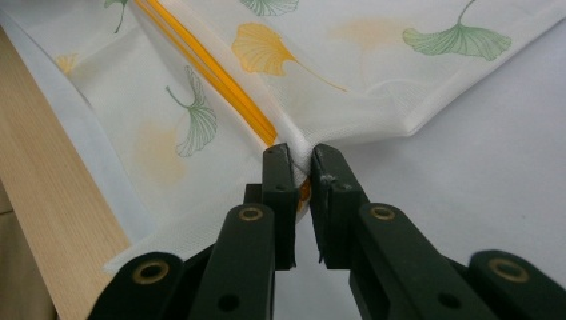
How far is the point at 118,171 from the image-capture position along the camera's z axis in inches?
7.43

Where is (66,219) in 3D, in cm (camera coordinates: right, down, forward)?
(-15.3, 4.2, 20.4)

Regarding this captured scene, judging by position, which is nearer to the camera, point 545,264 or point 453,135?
point 545,264

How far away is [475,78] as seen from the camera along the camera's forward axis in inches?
6.43

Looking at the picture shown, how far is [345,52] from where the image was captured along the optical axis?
0.610 ft

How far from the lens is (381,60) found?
179 mm

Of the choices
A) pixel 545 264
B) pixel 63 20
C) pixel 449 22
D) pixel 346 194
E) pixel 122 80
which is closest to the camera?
pixel 346 194

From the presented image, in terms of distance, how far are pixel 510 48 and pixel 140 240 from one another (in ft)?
0.79

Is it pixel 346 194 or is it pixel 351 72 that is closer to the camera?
pixel 346 194

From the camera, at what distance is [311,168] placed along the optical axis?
10.4cm

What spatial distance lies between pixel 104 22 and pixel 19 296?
0.713ft

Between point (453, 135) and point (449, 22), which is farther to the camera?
point (449, 22)

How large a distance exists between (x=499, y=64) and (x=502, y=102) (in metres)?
0.02

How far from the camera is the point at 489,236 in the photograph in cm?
13.5

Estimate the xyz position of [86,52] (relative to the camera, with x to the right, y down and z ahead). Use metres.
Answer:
(-0.161, -0.088, 0.236)

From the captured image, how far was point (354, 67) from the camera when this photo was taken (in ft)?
0.59

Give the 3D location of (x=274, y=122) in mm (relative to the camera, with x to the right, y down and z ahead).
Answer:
(-3, -16, 125)

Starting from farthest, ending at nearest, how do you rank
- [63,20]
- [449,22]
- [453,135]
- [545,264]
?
[63,20] > [449,22] > [453,135] > [545,264]

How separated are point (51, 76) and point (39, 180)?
8.5 cm

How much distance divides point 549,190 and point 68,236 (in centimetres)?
28.4

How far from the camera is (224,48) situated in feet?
0.48

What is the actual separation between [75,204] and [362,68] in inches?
8.60

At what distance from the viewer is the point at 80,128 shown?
0.21m
